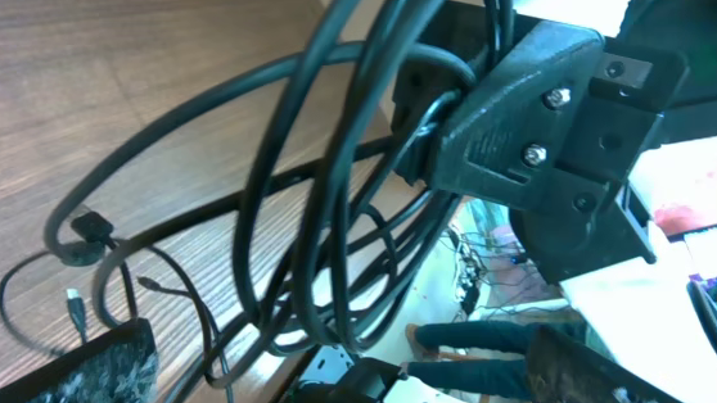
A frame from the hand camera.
1. What's farther from the viewpoint: the spot at (497, 218) or the spot at (702, 368)?
The spot at (497, 218)
2. depth from camera for the spot at (53, 347)
Round it.
36 centimetres
3. Which has the lower depth value, the spot at (446, 383) or the spot at (632, 336)?
The spot at (632, 336)
4. Could you figure out which of the spot at (555, 383) and the spot at (688, 241) is farther away?
The spot at (688, 241)
